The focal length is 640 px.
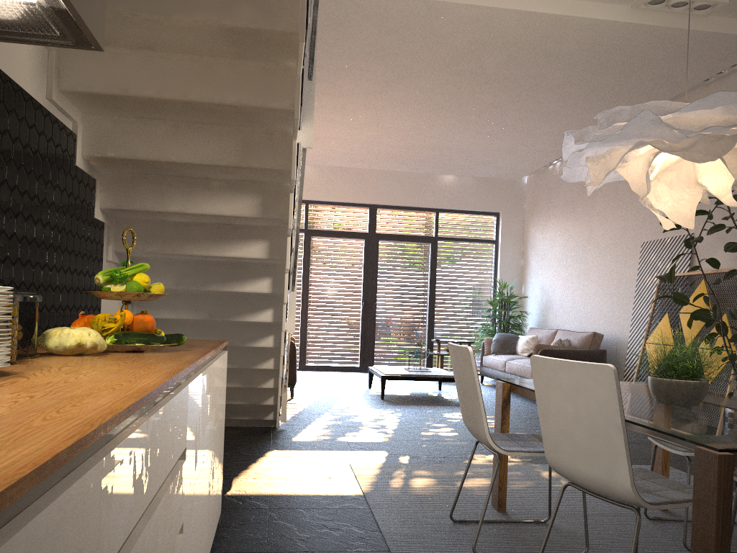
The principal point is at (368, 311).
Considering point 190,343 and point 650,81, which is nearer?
point 190,343

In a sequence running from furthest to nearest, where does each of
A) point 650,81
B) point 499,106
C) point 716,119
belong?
point 499,106 → point 650,81 → point 716,119

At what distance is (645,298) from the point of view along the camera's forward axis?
24.3 ft

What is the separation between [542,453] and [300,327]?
8.28 metres

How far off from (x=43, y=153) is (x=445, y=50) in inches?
171

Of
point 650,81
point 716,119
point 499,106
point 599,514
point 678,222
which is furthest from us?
point 499,106

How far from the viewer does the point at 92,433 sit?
0.82 m

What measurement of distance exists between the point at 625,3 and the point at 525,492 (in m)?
3.84

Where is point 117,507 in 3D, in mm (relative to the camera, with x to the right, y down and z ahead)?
(-381, 298, 969)

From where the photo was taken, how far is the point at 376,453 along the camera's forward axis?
15.5 feet

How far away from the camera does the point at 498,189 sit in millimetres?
11239

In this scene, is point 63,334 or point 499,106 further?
point 499,106

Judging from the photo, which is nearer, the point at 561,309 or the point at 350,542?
the point at 350,542

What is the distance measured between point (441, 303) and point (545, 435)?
29.3ft

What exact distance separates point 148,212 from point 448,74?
423 centimetres

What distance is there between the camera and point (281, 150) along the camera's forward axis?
272cm

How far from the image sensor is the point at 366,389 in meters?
8.58

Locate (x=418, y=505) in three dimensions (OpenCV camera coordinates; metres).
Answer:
(0.27, 1.06, 3.48)

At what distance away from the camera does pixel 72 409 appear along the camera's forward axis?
0.97 metres

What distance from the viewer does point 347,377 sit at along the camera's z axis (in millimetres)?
10043

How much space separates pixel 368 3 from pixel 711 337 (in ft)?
13.4

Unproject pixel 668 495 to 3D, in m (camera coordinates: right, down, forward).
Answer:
(1.04, 0.64, 2.20)

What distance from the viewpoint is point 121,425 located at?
41.9 inches
